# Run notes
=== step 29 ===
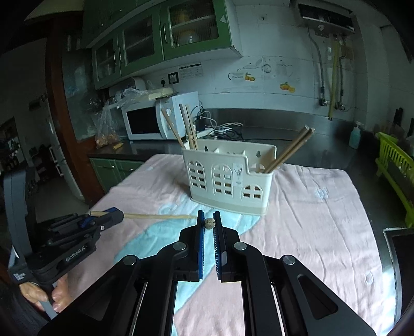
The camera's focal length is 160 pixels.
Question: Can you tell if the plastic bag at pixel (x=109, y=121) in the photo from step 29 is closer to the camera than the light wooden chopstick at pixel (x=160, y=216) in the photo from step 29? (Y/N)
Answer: N

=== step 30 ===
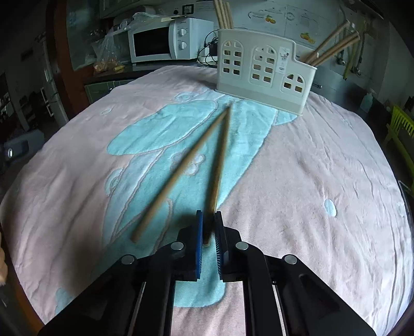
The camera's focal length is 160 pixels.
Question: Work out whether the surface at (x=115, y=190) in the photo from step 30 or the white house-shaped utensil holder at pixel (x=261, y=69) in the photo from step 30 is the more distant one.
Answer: the white house-shaped utensil holder at pixel (x=261, y=69) in the photo from step 30

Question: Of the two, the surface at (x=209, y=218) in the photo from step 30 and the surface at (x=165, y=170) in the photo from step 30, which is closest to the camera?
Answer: the surface at (x=209, y=218) in the photo from step 30

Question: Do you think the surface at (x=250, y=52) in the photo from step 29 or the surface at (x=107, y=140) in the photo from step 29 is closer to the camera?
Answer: the surface at (x=250, y=52) in the photo from step 29

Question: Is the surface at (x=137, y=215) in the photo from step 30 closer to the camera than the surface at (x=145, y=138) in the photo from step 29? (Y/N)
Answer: Y

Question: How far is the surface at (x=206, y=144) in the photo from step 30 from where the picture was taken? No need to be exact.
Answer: 19 cm

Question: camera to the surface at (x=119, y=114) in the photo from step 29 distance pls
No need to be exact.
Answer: 104 cm

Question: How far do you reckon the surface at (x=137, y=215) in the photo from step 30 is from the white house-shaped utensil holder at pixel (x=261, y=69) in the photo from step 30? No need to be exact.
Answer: 30 cm

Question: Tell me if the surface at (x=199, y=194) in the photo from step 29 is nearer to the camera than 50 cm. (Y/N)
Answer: Y

